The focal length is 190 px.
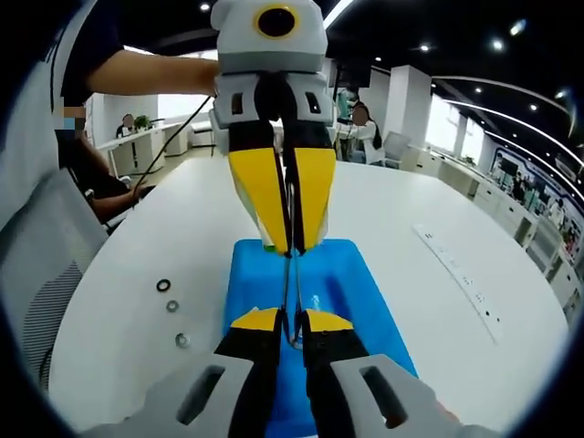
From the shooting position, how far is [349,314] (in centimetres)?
17.2

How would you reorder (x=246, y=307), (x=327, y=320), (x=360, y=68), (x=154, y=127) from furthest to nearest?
(x=154, y=127)
(x=360, y=68)
(x=246, y=307)
(x=327, y=320)

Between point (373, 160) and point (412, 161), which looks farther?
point (412, 161)

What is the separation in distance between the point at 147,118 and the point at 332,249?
13.080 feet

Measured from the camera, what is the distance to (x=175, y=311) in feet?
0.51

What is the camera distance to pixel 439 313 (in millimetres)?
171

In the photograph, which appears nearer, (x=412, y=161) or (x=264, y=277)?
(x=264, y=277)

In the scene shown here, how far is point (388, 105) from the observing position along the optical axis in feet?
10.68

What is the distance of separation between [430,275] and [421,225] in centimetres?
15.7

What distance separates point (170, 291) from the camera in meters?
0.17

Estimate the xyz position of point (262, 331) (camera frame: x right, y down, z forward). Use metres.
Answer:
(-0.014, 0.049, 0.077)

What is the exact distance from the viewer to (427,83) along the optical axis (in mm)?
2447

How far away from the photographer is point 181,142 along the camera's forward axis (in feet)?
10.85

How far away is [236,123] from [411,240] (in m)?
0.34

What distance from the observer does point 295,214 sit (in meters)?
0.08

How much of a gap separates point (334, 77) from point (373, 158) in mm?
996

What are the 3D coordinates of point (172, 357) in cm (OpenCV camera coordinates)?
(-10.8, 11.8, 11.4)
